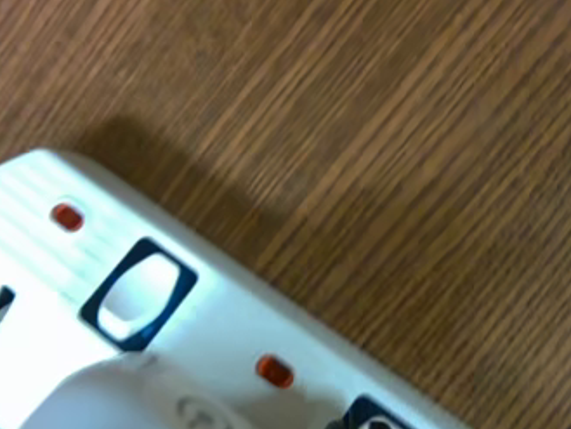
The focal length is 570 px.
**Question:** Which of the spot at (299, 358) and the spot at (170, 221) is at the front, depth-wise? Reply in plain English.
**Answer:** It looks like the spot at (299, 358) is nearer.

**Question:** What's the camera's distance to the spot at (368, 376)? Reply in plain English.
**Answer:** It's 10.6 centimeters away.

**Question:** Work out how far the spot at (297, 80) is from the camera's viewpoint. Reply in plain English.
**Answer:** Close to 13.1 centimeters.

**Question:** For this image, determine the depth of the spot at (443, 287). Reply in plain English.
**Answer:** That's 11.8 centimeters.

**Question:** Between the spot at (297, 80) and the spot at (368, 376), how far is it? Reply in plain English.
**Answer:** Roughly 6.8 centimeters in a straight line.

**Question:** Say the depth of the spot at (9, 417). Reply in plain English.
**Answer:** Somewhere near 11.8 centimeters.

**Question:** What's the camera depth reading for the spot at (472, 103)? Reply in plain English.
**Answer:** It's 11.9 centimeters away.

